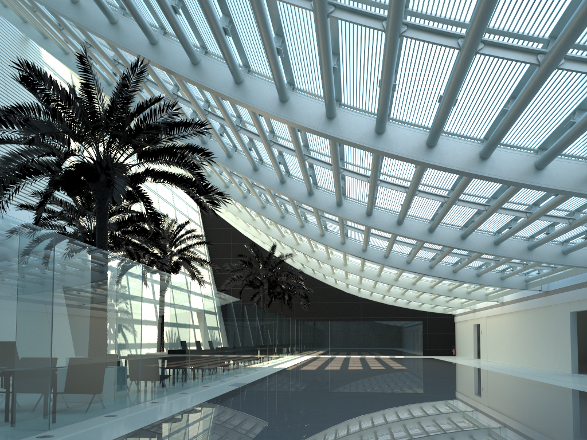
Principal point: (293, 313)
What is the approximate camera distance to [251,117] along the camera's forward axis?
1096cm

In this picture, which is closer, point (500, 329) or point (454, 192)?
point (454, 192)

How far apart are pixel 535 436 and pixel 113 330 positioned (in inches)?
259

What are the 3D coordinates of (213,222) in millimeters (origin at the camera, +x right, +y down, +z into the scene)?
(-6648, -7565, 41547)

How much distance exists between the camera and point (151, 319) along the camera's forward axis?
993cm

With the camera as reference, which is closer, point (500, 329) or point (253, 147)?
point (253, 147)

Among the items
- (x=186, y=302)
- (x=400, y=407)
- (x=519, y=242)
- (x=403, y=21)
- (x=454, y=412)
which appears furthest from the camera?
(x=519, y=242)

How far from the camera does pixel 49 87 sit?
919 centimetres

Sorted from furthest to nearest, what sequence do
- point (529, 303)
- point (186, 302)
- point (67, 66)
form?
point (529, 303), point (67, 66), point (186, 302)

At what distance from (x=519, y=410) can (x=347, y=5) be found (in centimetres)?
706

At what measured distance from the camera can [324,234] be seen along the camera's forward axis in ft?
70.2

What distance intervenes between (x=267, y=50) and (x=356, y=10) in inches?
75.6

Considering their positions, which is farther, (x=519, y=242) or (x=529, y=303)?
(x=529, y=303)

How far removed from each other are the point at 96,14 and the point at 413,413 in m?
9.80

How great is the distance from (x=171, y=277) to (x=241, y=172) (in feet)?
19.6

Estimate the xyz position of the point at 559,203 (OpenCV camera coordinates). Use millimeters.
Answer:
(5444, -2240, 10240)

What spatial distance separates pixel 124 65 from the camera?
43.2ft

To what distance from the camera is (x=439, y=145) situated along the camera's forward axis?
900 centimetres

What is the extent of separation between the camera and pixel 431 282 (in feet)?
88.1

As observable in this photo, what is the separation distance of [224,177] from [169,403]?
15.0 meters

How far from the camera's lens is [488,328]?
2931 cm

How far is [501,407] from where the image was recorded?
30.6 ft

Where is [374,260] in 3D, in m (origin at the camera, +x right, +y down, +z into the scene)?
(3.40, -2.22, 21.13)
